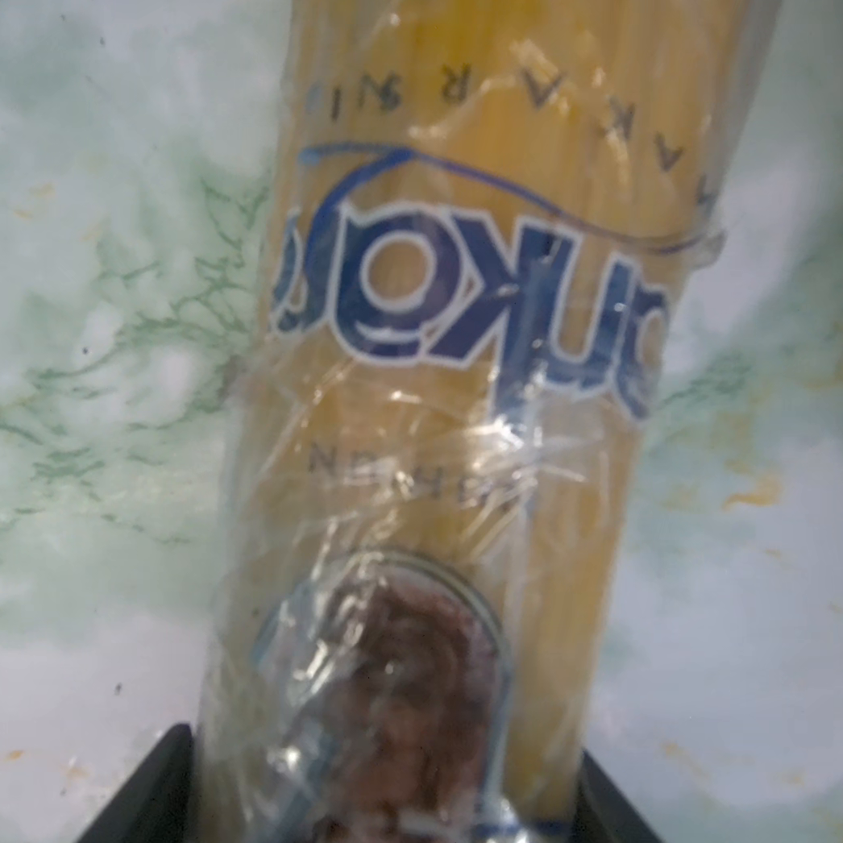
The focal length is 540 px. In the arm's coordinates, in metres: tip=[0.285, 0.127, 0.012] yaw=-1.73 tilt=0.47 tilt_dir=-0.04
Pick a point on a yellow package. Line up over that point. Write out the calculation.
Yellow package: at (508, 135)
Going straight down, the gripper lands at: (349, 744)
Error right in the image ≈ 0.018 m
Error up in the image ≈ 0.082 m
Image right, in the arm's axes = (cos(yaw), sin(yaw)) = (cos(-1.73), sin(-1.73)) = (-0.159, -0.987)
Image up, in the arm's axes = (-sin(yaw), cos(yaw)) = (0.987, -0.159)
Move = error right * image right + error up * image up = 0.018 * (-0.159, -0.987) + 0.082 * (0.987, -0.159) = (0.078, -0.031) m
New position = tip + move = (0.285, 0.127) + (0.078, -0.031) = (0.363, 0.096) m
Length of the move = sqrt(0.078^2 + (-0.031)^2) = 0.084 m
Already lined up (within 0.02 m)? 0.084 >= 0.02, so no
